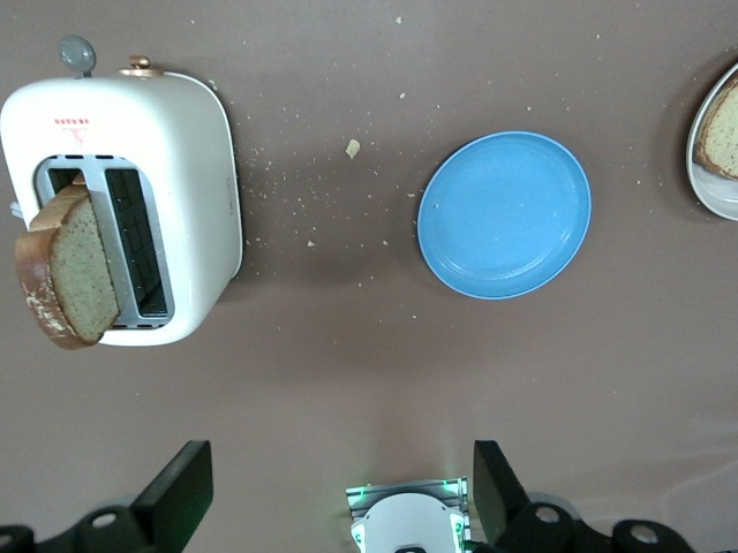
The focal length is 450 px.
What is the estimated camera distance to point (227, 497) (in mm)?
713

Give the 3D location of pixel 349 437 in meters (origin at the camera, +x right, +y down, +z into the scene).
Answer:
(-0.034, 0.233, 0.665)

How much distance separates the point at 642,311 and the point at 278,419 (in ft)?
1.719

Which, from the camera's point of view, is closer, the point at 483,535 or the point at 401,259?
the point at 401,259

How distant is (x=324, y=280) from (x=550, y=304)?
0.963 feet

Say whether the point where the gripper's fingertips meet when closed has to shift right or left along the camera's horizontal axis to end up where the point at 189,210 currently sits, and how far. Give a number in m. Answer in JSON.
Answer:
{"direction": "left", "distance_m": 0.137}

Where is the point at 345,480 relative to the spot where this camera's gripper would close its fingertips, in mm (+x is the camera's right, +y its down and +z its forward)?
(-33, 254, 541)

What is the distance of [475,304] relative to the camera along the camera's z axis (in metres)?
0.576

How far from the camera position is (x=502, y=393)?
639 mm

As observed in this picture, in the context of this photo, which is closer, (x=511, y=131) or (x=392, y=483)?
(x=511, y=131)

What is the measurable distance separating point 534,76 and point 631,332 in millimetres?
365

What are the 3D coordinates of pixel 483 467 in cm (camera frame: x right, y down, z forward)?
(3.3, 5.6, 13.4)

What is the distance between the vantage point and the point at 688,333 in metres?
0.605

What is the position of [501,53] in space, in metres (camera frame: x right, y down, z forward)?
(0.130, -0.232, 0.451)

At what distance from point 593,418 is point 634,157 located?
38.5cm

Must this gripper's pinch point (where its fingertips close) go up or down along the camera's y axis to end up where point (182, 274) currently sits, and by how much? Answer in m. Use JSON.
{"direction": "up", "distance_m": 0.068}

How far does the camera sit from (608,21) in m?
0.441

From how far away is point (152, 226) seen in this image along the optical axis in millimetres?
351

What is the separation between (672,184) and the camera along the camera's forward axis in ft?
1.693

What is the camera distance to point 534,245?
536 mm

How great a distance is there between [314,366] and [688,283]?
503 millimetres

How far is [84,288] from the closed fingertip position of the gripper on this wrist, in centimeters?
27.1

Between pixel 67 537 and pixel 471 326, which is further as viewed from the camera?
pixel 471 326

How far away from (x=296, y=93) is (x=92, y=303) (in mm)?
279

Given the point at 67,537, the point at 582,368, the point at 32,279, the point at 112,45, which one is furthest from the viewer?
the point at 582,368

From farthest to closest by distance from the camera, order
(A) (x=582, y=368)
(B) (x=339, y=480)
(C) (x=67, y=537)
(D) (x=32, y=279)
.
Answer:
(B) (x=339, y=480) → (A) (x=582, y=368) → (D) (x=32, y=279) → (C) (x=67, y=537)

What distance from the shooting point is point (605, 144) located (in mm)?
494
